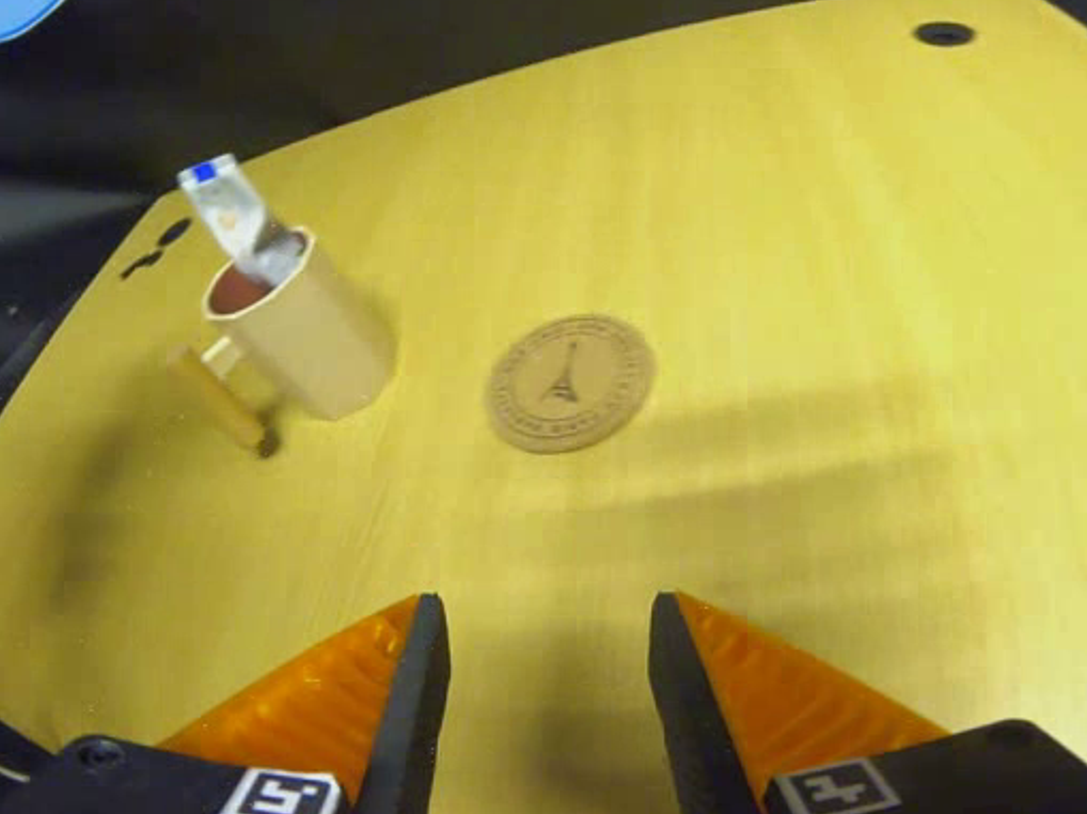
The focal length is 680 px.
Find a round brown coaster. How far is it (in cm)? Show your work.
Location: (566, 381)
Endpoints: (490, 411), (652, 356)
Size in pixels = sqrt((652 - 490)^2 + (411 - 356)^2) = 171 px
Real size ≈ 9.1 cm
Depth = focal length * real size / size in pixels = 680 * 9.1 / 171 = 36.2 cm
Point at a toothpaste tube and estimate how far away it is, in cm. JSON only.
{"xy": [225, 212], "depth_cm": 35.6}
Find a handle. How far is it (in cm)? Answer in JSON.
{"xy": [225, 400], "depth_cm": 38.1}
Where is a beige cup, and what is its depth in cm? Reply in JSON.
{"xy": [308, 323], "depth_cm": 36.2}
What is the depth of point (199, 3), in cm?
61.8
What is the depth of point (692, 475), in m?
0.28
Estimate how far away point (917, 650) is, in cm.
17.6
